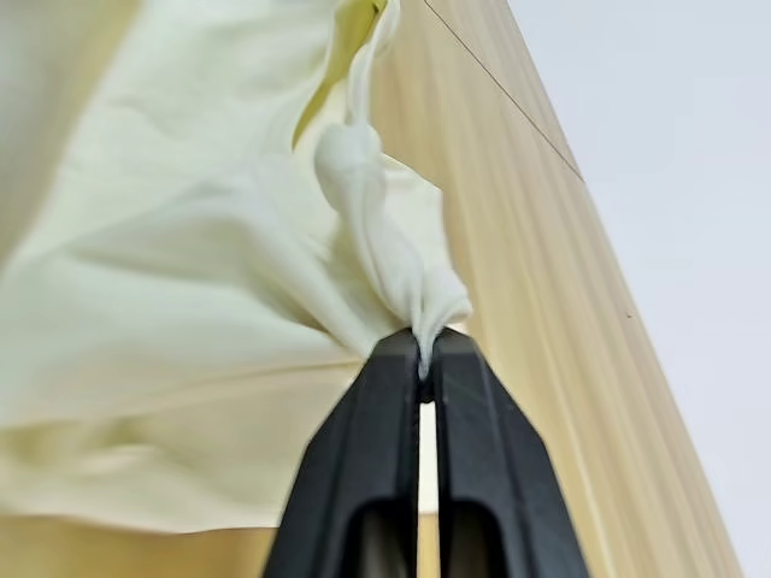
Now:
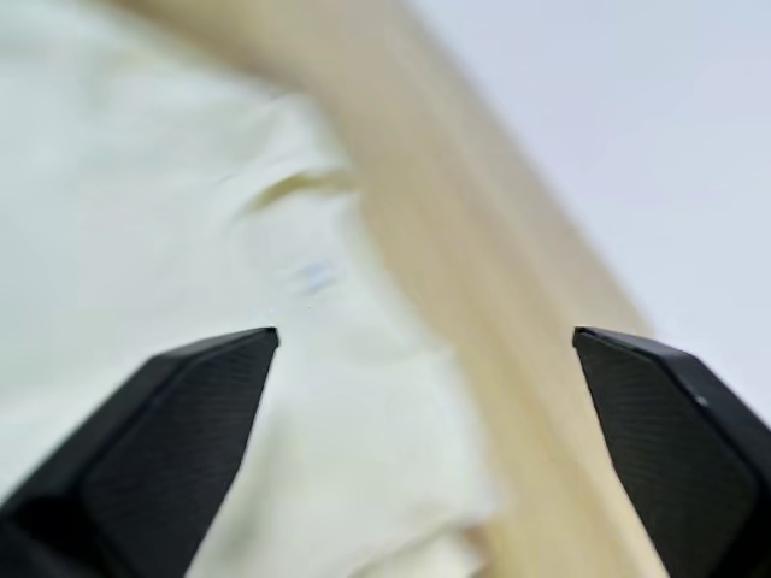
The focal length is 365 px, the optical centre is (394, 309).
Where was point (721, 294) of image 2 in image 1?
[751, 406]
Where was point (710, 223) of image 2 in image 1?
[754, 345]
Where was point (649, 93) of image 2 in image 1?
[724, 226]
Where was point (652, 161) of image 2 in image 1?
[715, 282]
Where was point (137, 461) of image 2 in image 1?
on the gripper
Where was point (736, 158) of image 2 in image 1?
out of view
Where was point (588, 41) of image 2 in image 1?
[681, 172]
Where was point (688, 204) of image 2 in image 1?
[739, 324]
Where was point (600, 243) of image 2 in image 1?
[657, 338]
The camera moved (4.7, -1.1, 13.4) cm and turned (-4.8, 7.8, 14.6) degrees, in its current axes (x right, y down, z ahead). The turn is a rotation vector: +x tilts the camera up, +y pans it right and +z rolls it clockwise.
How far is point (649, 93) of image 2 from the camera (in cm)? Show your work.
In image 1: (724, 226)
Lens distortion: small
With the camera's turn undone = (724, 226) rotated by (4.8, -7.8, -14.6) degrees = (620, 134)
Parallax in y = 134 - 93 = 41 px
Pixels from centre = 134 - 309 = -175 px
Depth = (focal length · move down - pixels from centre · move ahead) / parallax = (365 · (-1.1) - (-175) · 13.4) / 41 = (-401.5 - (-2345)) / 41 = 1943.5 / 41 = 47.4 cm
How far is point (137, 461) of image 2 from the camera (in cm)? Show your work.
In image 1: it moves with the camera, so can't triangulate
Estimated depth ≈ 5.3 cm
